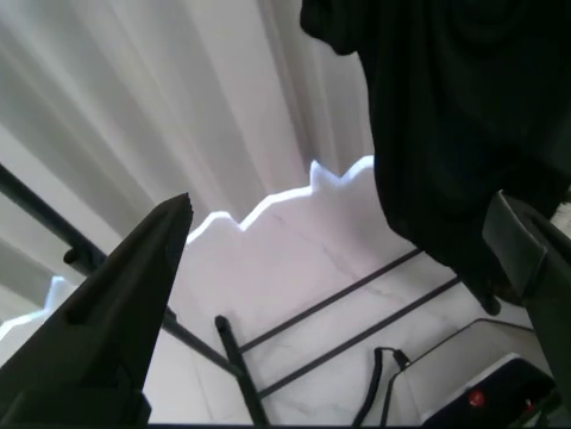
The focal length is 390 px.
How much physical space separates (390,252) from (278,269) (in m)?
0.355

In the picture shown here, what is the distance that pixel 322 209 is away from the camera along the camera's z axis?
1323 mm

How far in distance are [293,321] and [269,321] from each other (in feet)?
0.234

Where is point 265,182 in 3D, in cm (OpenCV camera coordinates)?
(-6.8, -10.8, 136.7)

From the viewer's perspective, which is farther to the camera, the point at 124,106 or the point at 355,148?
the point at 355,148

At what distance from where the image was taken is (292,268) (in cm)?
122.0

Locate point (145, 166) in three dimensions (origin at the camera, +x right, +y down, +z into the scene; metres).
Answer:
(-0.398, -0.136, 1.125)

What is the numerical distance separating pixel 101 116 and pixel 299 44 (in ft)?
1.764

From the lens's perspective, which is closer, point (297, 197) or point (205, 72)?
point (205, 72)

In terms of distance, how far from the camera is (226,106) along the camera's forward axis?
1.091m

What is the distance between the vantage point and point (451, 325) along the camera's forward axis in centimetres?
103.2

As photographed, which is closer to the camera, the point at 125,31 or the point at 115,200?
the point at 125,31

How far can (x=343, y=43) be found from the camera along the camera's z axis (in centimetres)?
56.0

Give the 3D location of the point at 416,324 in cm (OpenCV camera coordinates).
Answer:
(36.6, 30.8, 105.4)

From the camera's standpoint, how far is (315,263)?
121.5cm

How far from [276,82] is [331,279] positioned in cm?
59.9

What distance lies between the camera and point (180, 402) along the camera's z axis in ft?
3.439

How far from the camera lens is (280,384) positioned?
1029 mm

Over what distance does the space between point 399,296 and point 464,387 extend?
1.288 feet

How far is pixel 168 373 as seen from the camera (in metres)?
1.097

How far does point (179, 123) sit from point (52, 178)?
34.1 centimetres
